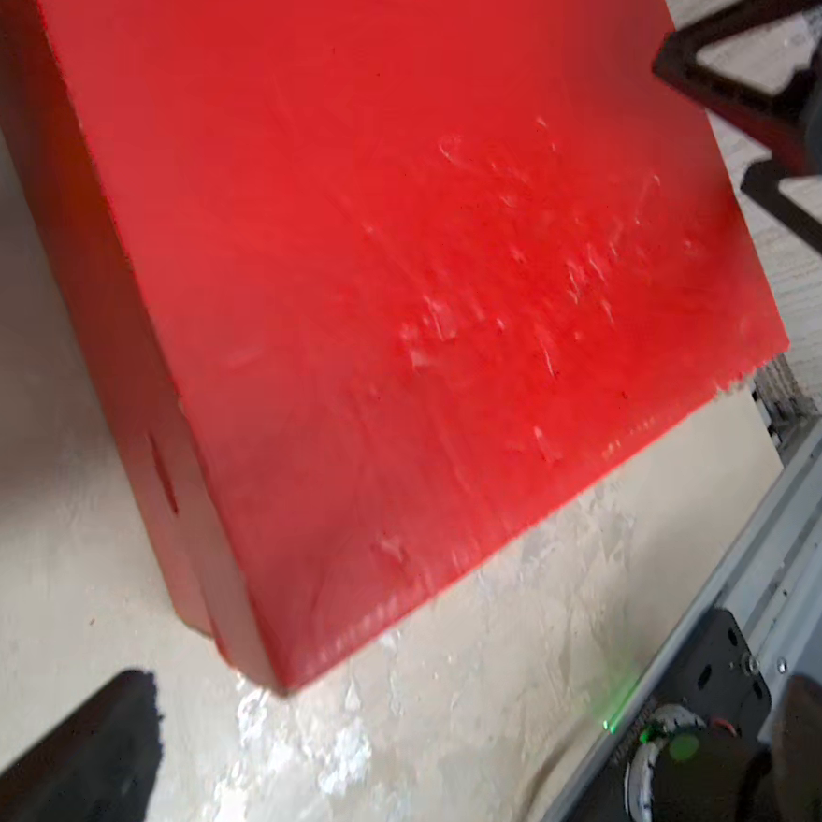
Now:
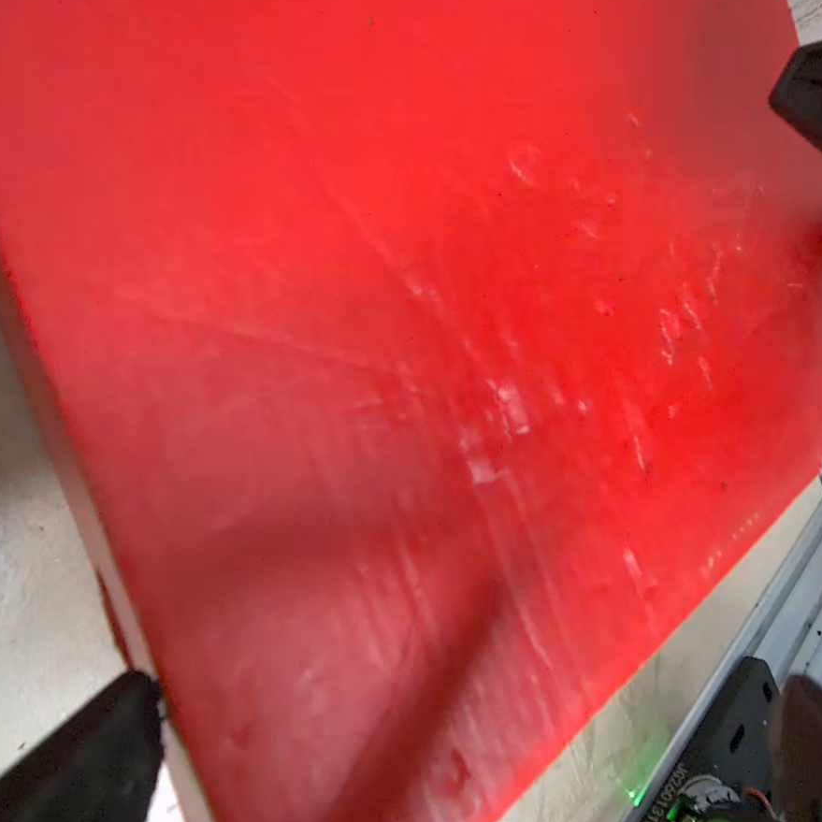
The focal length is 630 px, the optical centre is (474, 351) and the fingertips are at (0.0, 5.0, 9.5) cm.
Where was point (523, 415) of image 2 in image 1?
[452, 323]
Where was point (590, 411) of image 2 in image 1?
[507, 327]
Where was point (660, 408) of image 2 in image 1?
[567, 332]
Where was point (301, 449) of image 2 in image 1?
[287, 324]
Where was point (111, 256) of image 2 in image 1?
[171, 198]
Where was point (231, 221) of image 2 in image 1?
[244, 181]
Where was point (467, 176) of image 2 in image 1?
[409, 157]
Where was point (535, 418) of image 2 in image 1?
[461, 326]
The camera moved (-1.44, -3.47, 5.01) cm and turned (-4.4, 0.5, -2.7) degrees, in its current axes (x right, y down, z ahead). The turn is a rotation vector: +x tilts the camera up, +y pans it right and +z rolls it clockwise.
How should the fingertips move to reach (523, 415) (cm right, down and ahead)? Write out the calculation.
Same point in image 1: (452, 323)
Lens distortion: small
Without the rotation = (452, 323) rotated by (4.4, -0.5, 2.7) degrees = (449, 273)
Shift in y = 273 − 415 = -142 px
Pixels from centre = 273 − 351 = -78 px
Depth = (focal length × move down − pixels from centre × move ahead) ÷ shift = (630 × (-3.47) − (-78) × 5.01) ÷ (-142) = (-2186.1 − (-390.78)) ÷ (-142) = -1795.32 ÷ (-142) = 12.6 cm
Right of the camera = (x − centre x) × depth ÷ focal length = (523 − 474) × 12.6 ÷ 630 = 1.0 cm
Down from the camera = (y − centre y) × depth ÷ focal length = (415 − 351) × 12.6 ÷ 630 = 1.3 cm
Offset = (right, down, depth) − fingertips = (1.0, 1.3, 12.6) − (0.0, 5.0, 9.5) = (1.0, -3.7, 3.1) cm
Would closing now pinch that exact spot? no
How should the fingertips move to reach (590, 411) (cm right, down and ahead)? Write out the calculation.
Same point in image 1: (507, 327)
Lens distortion: small
Without the rotation = (507, 327) rotated by (4.4, -0.5, 2.7) degrees = (504, 280)
Shift in y = 280 − 411 = -131 px
Pixels from centre = 280 − 351 = -71 px
Depth = (focal length × move down − pixels from centre × move ahead) ÷ shift = (630 × (-3.47) − (-71) × 5.01) ÷ (-131) = (-2186.1 − (-355.71)) ÷ (-131) = -1830.39 ÷ (-131) = 14.0 cm
Right of the camera = (x − centre x) × depth ÷ focal length = (590 − 474) × 14.0 ÷ 630 = 2.6 cm
Down from the camera = (y − centre y) × depth ÷ focal length = (411 − 351) × 14.0 ÷ 630 = 1.3 cm
Offset = (right, down, depth) − fingertips = (2.6, 1.3, 14.0) − (0.0, 5.0, 9.5) = (2.6, -3.7, 4.5) cm
Would closing now pinch that exact spot? no
